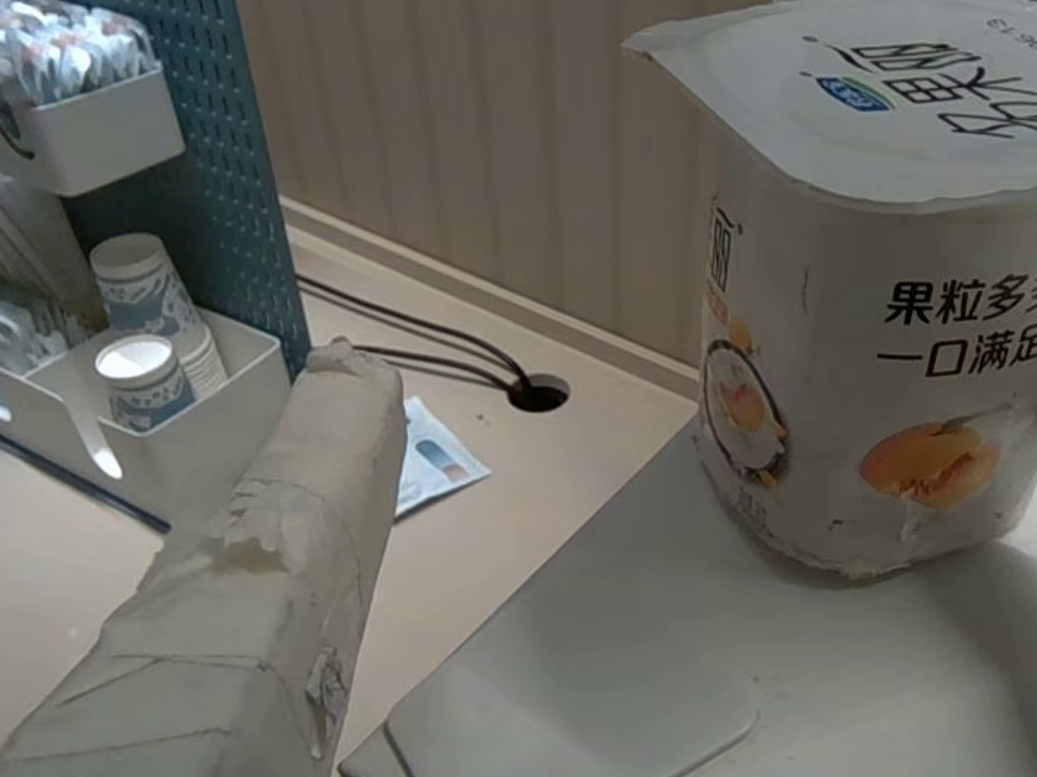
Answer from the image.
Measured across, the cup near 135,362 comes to 53 millimetres.
